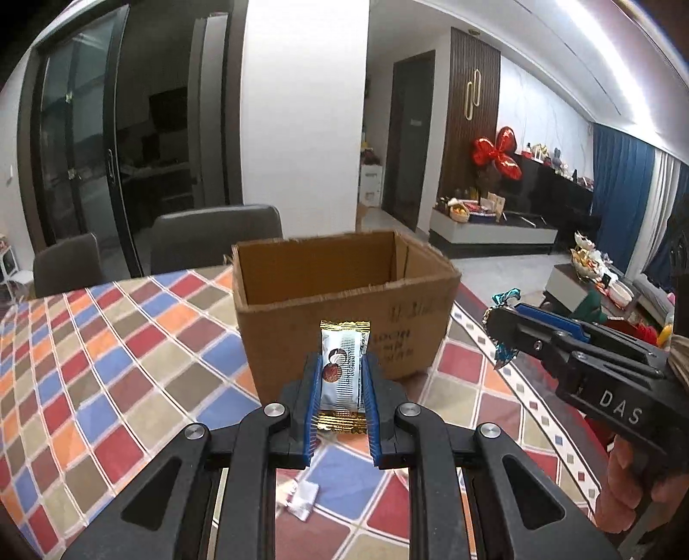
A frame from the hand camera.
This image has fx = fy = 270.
> So which is further, the open cardboard box at <344, 311> or pixel <439, 132>?
a) the open cardboard box at <344, 311> b) pixel <439, 132>
b)
> Along the viewing direction, how far away is the small wrapper at <303, 502>?
a) 1.357 meters b) 0.189 meters c) 0.703 meters d) 0.364 meters
b)
> Estimate the distance from the camera to pixel <258, 160>.
a) 9.398 meters b) 1.084 meters c) 4.575 meters d) 2.227 meters
b)
> Let me know the depth of pixel <493, 235>.
a) 2.205 meters b) 1.361 meters
a)
> Of pixel <126, 253> and pixel <554, 300>, which is a longer way from the camera?
a) pixel <554, 300> b) pixel <126, 253>
a)
> depth of pixel <194, 124>
a) 1.572 meters b) 1.054 meters
b)
> Would you say pixel <405, 443> lies more than 0.1 meters from where the camera is?
a) Yes b) No
b)
